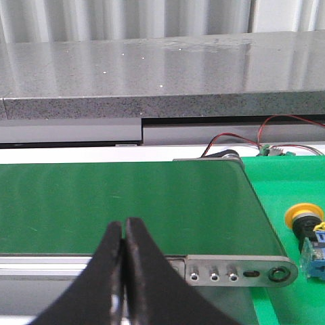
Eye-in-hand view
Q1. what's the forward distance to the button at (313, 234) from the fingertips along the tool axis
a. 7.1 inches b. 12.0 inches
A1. a.

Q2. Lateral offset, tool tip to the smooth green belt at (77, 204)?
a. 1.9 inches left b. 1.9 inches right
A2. a.

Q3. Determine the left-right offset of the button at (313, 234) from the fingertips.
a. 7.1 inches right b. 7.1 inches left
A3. a.

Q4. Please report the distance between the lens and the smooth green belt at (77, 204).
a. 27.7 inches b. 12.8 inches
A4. b.

